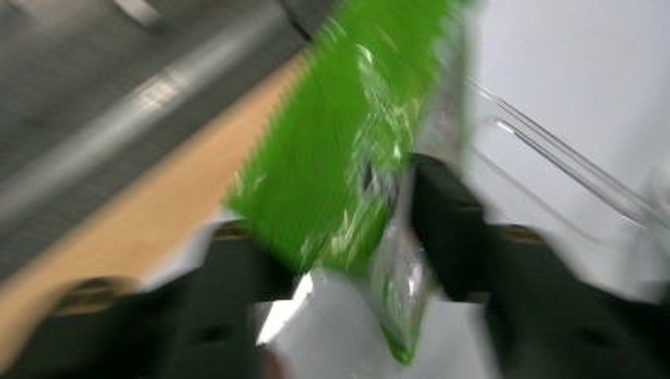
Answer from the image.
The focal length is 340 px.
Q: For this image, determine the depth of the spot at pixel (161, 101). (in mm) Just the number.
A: 1004
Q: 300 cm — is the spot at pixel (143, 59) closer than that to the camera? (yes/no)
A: yes
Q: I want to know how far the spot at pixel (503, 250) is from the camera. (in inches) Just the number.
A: 2.8
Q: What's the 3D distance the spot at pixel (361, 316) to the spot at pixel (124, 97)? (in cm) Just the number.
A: 109.0
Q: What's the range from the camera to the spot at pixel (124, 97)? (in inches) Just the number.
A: 39.7
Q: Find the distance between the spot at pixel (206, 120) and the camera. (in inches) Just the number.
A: 38.6
